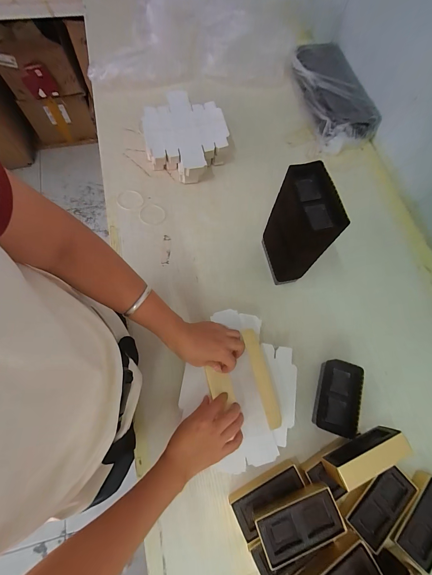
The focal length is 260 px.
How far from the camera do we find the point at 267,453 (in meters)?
0.409

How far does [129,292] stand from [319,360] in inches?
14.57

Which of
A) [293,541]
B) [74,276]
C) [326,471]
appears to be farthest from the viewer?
[326,471]

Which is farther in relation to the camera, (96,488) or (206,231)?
(206,231)

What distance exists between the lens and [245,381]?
451mm

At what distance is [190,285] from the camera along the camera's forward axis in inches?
20.97

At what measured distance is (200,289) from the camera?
53.2 cm

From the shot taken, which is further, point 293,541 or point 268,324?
point 268,324

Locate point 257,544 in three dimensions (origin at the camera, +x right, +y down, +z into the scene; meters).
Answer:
(0.059, 0.367, 0.369)

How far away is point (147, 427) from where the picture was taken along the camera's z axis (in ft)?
1.437

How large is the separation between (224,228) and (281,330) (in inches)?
10.06

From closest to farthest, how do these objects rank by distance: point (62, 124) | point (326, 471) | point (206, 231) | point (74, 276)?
point (74, 276)
point (326, 471)
point (206, 231)
point (62, 124)

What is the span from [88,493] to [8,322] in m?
0.275

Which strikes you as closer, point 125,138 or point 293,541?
point 293,541

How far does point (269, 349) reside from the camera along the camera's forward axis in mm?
471

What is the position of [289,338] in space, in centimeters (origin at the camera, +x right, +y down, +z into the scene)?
(14.4, 9.9, 50.7)

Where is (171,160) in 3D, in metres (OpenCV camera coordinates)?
(-0.105, -0.298, 0.610)

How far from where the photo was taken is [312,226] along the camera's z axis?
365 millimetres

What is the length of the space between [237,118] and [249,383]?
2.644 feet

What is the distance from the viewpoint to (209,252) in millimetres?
565

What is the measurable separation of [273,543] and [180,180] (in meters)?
0.675

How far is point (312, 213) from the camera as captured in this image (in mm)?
373

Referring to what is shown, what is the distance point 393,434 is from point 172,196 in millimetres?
604
